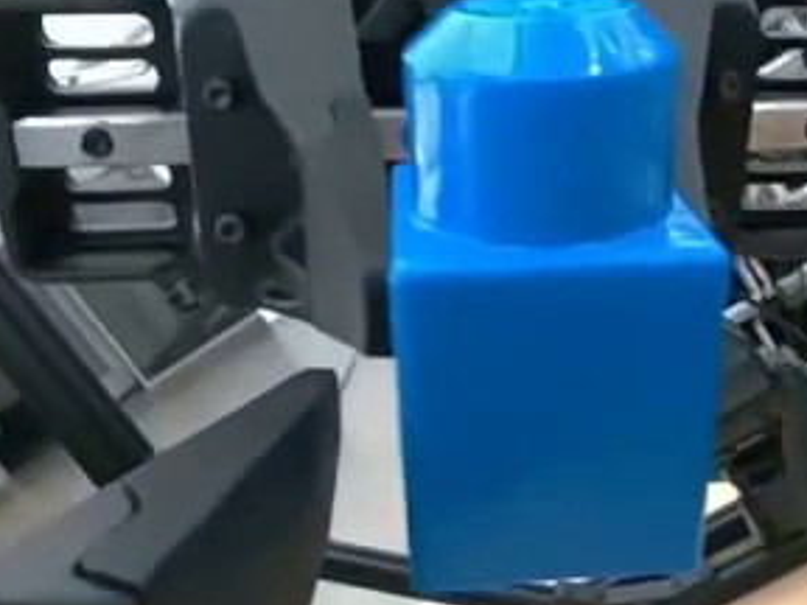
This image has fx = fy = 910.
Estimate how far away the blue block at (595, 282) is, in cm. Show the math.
Real span ≈ 3.1 cm
Opposite edges: (389, 299), (727, 272)
Span in the image = √((727 − 389)² + (299 − 272)²) = 339 px
Distance = focal length × real span / span in the image = 910 × 3.1 / 339 = 8.3 cm
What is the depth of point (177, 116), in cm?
17.4
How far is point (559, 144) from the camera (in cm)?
8.2
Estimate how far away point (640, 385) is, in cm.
8.7
